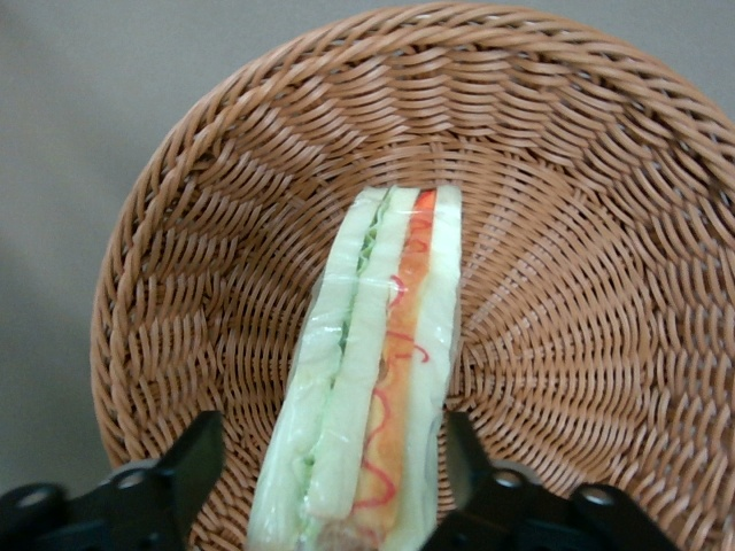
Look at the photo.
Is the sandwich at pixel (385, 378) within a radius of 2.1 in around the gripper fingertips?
yes
